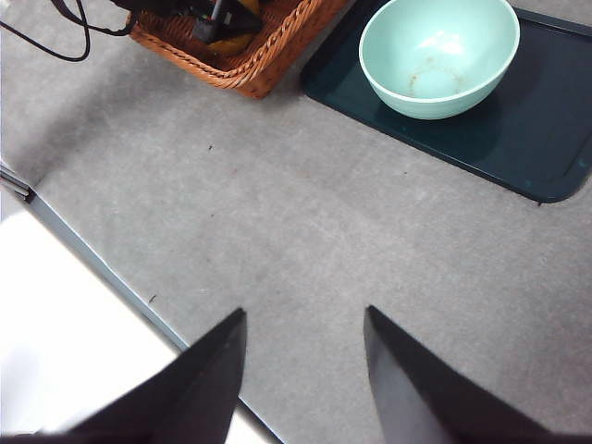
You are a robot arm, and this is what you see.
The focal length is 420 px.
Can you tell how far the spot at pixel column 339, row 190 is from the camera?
~36.6 cm.
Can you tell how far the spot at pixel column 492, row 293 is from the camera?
~30.1 cm.
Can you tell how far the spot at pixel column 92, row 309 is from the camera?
~38.8 cm.
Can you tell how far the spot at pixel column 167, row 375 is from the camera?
~8.4 cm.
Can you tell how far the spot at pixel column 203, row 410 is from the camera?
~8.5 cm.
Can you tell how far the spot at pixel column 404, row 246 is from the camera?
~33.2 cm.
